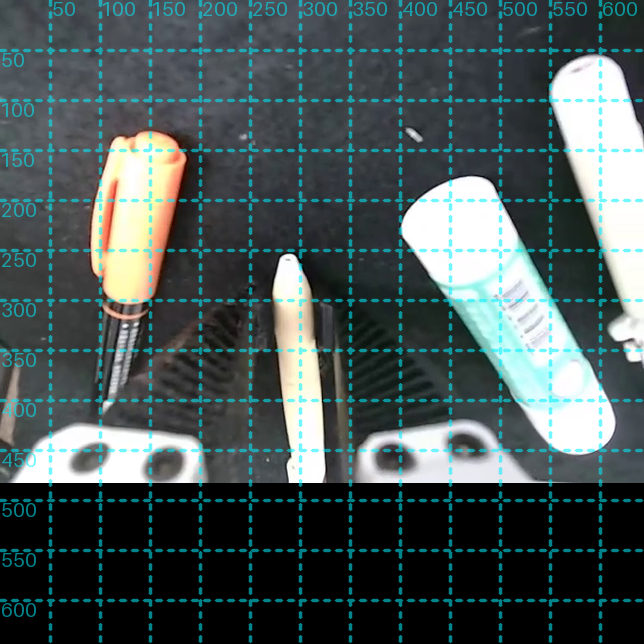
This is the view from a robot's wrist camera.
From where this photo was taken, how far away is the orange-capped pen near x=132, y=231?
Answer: It's 9.6 cm away.
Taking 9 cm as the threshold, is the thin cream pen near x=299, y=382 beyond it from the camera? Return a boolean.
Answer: True
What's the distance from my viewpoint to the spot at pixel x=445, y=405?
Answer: Roughly 8.9 cm.
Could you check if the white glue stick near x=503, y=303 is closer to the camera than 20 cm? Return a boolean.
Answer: True
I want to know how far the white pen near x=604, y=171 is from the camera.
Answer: Around 8.3 cm.
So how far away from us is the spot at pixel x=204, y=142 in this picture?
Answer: 9.3 cm or so.
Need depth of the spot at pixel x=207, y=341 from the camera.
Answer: Depth: 10.4 cm.
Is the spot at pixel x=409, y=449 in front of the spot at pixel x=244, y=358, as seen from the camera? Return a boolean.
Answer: True
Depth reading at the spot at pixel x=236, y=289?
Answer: I'd estimate 11.4 cm.
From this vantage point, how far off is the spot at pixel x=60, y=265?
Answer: 11.2 cm or so.
